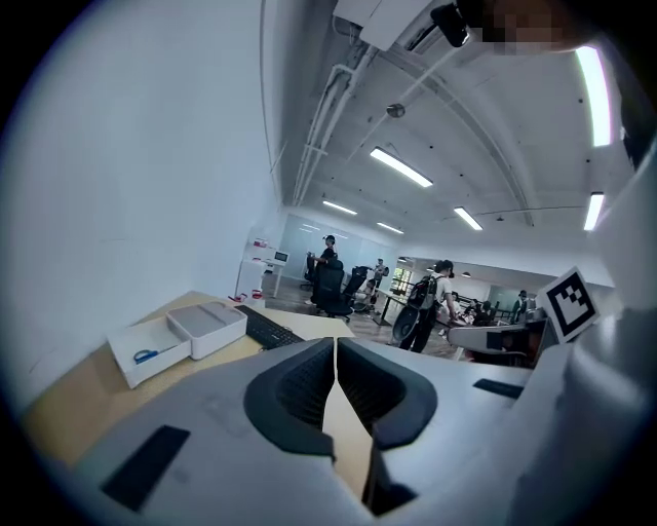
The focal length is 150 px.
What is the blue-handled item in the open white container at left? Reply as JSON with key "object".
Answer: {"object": "scissors"}
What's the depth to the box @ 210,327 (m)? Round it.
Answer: 0.4 m.
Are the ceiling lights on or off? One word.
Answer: On
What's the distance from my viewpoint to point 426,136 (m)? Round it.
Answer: 1.9 m.
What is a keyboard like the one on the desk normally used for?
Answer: It is used for typing text and commands into a computer.
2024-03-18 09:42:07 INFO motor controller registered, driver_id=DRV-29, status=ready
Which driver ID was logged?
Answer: The driver ID is DRV-29.
